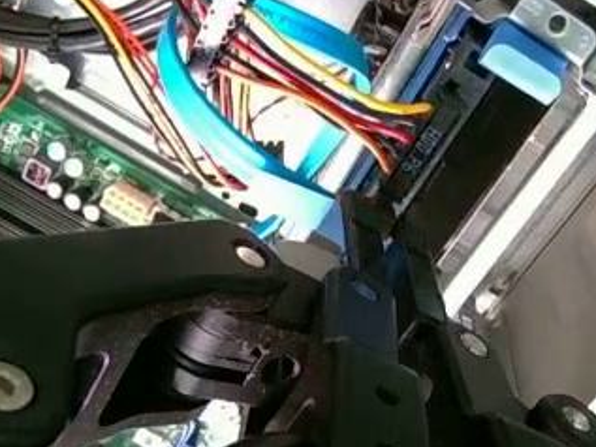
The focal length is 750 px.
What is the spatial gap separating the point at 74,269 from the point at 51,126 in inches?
9.85

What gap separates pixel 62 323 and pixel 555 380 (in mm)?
200

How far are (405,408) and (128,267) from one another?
0.040 metres

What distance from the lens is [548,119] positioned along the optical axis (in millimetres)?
157

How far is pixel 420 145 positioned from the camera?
16.0 centimetres

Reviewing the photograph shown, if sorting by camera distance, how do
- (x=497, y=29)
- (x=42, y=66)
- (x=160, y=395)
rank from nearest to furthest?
(x=160, y=395), (x=497, y=29), (x=42, y=66)

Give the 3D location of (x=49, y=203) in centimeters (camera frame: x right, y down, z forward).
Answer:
(-10.7, -0.8, 32.7)

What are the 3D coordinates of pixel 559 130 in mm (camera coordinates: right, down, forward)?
(55, -19, 158)

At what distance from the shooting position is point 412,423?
89 mm

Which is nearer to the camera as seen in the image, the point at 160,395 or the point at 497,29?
the point at 160,395

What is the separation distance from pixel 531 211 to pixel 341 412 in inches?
3.67

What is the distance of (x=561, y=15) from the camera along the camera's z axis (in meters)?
0.145

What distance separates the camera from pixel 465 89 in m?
0.158

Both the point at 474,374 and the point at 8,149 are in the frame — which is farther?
the point at 8,149

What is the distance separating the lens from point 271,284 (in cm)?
11.2

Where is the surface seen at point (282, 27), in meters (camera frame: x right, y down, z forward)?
(-0.004, -0.049, 0.194)

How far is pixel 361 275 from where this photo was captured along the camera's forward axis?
12.5 cm

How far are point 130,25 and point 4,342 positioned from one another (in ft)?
0.661

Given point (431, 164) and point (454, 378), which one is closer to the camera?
point (454, 378)

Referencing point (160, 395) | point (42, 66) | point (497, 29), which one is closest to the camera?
point (160, 395)

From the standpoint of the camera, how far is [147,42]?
25.0cm

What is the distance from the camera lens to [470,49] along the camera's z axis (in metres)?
0.155

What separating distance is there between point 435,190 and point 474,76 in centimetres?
2.6
